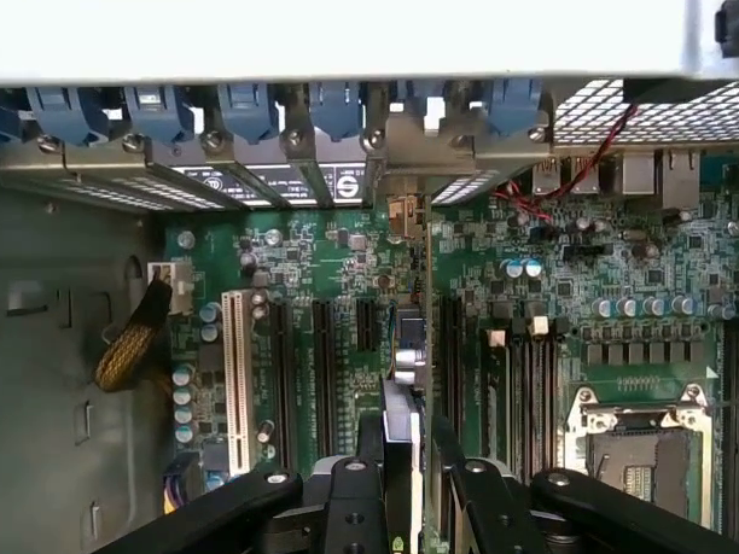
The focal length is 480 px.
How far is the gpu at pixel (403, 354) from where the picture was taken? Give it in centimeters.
14.7 centimeters.
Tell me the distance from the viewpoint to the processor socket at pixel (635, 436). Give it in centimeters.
23.4 centimeters.
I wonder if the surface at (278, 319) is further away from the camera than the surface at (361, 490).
Yes.
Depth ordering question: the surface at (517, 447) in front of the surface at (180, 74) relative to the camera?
No.
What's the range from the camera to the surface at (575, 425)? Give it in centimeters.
23.4 centimeters.
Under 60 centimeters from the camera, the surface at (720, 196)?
Yes.
